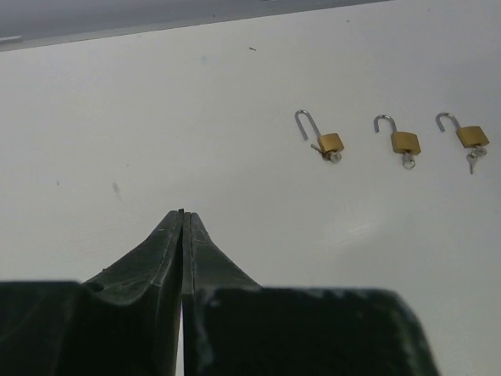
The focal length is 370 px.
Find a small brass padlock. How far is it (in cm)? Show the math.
Location: (470, 134)
Edge pixels: (449, 113), (480, 157)
Span in pixels = sqrt((480 - 449)^2 + (157 - 113)^2) = 54 px
True span: about 8.2 cm
Distance from the camera = focal length * true span / span in pixels = 370 * 8.2 / 54 = 56.2 cm
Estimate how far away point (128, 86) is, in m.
0.54
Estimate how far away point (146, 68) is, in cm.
56.2
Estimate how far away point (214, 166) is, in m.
0.50
